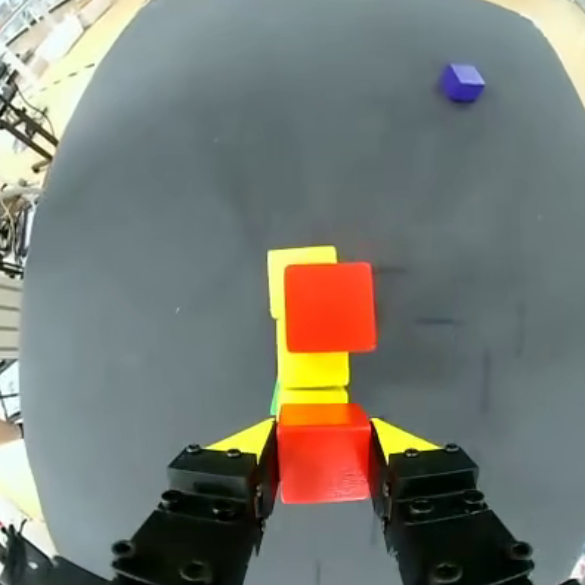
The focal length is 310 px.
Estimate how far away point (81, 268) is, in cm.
21.8
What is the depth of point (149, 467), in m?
0.206
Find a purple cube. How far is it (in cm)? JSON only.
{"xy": [461, 80], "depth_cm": 21.5}
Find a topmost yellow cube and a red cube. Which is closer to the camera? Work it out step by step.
Topmost yellow cube: at (303, 254), depth: about 13.6 cm
Red cube: at (330, 297), depth: about 10.5 cm
Comparison: 10.5 < 13.6
Closer to the camera: red cube
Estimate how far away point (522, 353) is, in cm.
22.3
